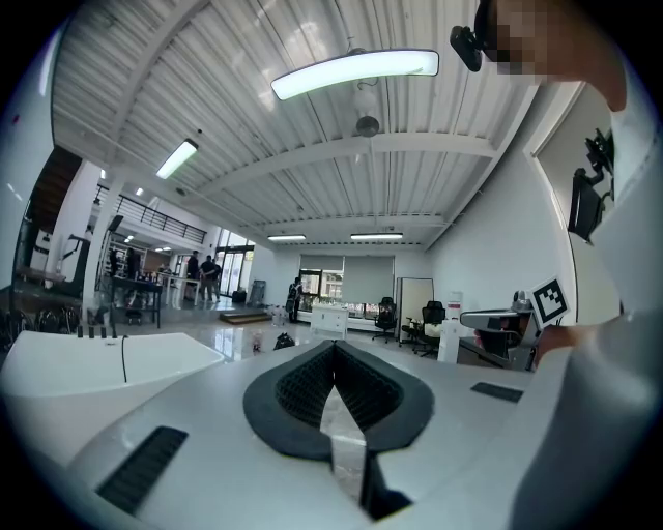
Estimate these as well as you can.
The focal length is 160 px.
> In terms of distance from the camera, by what margin does the point at (441, 262) exceed the point at (428, 171)? Reply in plain English.
191 centimeters behind.
> The point at (412, 214) is how far from the point at (428, 171)? Reply in plain English.
It's about 135 centimeters.
> What's the distance between the point at (437, 259) and the point at (441, 262)? Reply in plain English.
Approximately 29 centimeters.
> Give me the range from the camera to the point at (437, 259). Reply in plain English.
About 408 centimeters from the camera.
